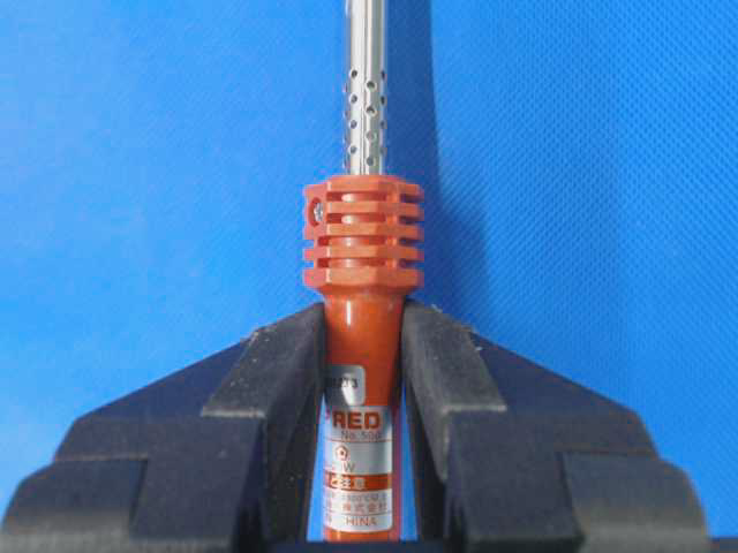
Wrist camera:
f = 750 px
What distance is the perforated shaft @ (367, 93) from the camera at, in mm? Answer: Estimated at 150 millimeters.
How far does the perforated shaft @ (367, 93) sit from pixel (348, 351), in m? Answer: The distance is about 0.052 meters.
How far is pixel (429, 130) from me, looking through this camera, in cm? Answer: Approximately 14.9 centimeters.
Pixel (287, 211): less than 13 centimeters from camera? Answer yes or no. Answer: No.
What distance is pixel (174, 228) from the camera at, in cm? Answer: 16.3 centimeters or so.
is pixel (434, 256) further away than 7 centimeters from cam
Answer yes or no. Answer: Yes.
